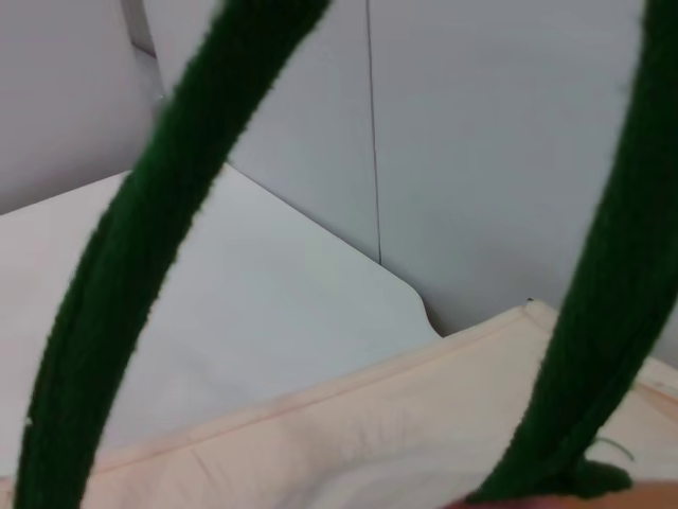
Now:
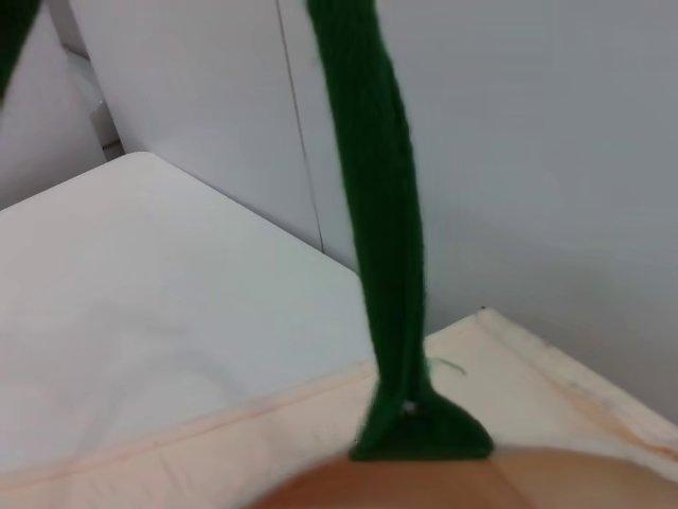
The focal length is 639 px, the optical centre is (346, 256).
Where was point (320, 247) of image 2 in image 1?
[377, 258]
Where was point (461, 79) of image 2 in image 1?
[558, 95]
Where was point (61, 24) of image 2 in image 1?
[131, 17]
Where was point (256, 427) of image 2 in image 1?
[311, 433]
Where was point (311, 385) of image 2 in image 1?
[367, 395]
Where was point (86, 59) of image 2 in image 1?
[150, 54]
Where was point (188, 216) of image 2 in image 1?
[242, 216]
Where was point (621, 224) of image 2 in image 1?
out of view
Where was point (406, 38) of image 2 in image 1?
[502, 50]
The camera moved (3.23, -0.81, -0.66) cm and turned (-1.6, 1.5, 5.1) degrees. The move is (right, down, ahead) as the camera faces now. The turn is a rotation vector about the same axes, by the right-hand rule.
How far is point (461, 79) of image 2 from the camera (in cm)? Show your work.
In image 1: (558, 95)
Lens distortion: small
Without the rotation = (558, 95) rotated by (1.6, -1.5, -5.1) degrees = (525, 60)
Parallax in x = 525 - 461 = 64 px
Pixels from centre = 525 - 346 = 179 px
Depth = (focal length * move right - pixels from centre * move ahead) / parallax = (639 * 3.23 - 179 * (-0.66)) / 64 = (2063.97 - (-118.14)) / 64 = 2182.11 / 64 = 34.1 cm
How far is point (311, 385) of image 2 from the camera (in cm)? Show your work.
In image 1: (367, 395)
Lens distortion: small
Without the rotation = (367, 395) rotated by (1.6, -1.5, -5.1) degrees = (362, 375)
Parallax in x = 362 - 311 = 51 px
Pixels from centre = 362 - 346 = 16 px
Depth = (focal length * move right - pixels from centre * move ahead) / parallax = (639 * 3.23 - 16 * (-0.66)) / 51 = (2063.97 - (-10.56)) / 51 = 2074.53 / 51 = 40.7 cm
